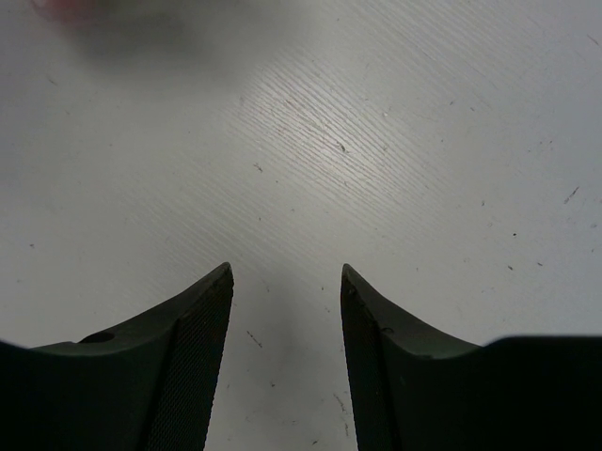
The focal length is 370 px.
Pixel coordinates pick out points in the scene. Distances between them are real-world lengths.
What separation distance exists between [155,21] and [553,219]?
321 mm

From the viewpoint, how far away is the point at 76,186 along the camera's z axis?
0.875ft

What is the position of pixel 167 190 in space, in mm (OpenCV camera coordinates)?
(-97, -30, 267)

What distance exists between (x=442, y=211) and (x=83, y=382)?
25.7 centimetres

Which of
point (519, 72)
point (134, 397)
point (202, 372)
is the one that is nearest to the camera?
point (134, 397)

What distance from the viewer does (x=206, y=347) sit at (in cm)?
10.7

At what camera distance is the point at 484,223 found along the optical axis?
0.267 metres

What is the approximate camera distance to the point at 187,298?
0.106 meters

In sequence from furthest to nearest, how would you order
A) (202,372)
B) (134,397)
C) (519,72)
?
1. (519,72)
2. (202,372)
3. (134,397)

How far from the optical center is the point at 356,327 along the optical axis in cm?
10.2

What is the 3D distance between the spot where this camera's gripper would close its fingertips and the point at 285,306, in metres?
0.128

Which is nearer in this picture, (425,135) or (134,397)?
(134,397)

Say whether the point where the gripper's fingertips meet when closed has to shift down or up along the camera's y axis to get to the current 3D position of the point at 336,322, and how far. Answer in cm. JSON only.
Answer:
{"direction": "down", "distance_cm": 5.1}

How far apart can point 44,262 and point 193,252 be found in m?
0.111

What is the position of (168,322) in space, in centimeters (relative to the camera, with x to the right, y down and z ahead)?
(-3.1, 2.2, 8.7)

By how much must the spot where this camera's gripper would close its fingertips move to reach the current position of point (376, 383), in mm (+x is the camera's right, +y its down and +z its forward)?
(22, 16, -72)

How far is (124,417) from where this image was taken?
6.2 centimetres

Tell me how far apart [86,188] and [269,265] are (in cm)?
14.5

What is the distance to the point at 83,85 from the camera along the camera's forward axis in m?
0.263

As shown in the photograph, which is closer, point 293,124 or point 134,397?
point 134,397

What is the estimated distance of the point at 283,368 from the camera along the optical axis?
10.77 inches

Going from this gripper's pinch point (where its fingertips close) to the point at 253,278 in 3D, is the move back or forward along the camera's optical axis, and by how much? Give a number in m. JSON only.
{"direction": "forward", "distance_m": 0.120}

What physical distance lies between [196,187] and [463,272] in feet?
0.671

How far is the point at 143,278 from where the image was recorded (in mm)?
270

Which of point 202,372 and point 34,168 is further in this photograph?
point 34,168

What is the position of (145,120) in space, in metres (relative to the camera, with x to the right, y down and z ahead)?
(-0.112, -0.080, 0.264)

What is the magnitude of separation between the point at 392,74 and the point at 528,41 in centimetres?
9.9
